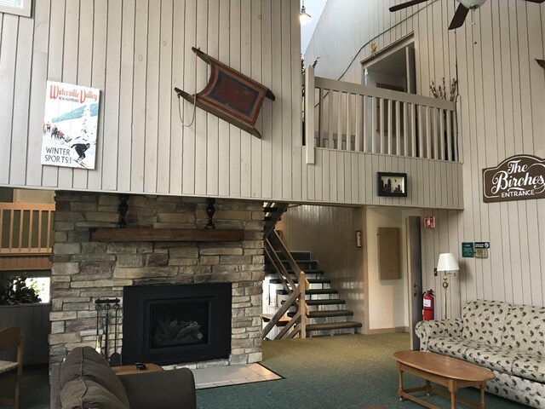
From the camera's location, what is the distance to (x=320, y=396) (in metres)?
4.41

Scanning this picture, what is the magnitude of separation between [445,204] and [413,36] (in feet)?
9.84

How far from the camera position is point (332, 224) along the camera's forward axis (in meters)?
8.93

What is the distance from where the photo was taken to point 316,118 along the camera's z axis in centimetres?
814

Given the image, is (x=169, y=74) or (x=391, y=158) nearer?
(x=169, y=74)

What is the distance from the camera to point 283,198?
486 centimetres

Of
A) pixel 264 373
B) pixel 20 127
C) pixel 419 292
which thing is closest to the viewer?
pixel 20 127

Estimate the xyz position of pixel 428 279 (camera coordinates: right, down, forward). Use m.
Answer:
(2.24, 1.08, 6.51)

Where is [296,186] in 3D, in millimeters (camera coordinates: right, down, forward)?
(264, -199, 4945)

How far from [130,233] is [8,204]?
3.16 meters

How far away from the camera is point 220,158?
4.60 m

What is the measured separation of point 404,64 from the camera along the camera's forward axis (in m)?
8.15

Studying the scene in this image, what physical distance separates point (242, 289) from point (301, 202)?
4.65ft

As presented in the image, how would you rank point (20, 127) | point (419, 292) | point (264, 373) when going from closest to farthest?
point (20, 127) → point (264, 373) → point (419, 292)

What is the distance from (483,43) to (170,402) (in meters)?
5.52

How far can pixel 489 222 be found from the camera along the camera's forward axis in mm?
5641

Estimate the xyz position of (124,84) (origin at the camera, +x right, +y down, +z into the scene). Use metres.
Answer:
(-1.39, -1.12, 4.27)

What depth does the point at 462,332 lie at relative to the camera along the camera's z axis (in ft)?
17.6

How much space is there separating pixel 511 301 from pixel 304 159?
294cm

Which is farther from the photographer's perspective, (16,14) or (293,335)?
(293,335)

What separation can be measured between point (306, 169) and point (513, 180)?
8.08 ft

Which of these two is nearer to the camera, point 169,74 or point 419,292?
point 169,74

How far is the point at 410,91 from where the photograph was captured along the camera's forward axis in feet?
24.1
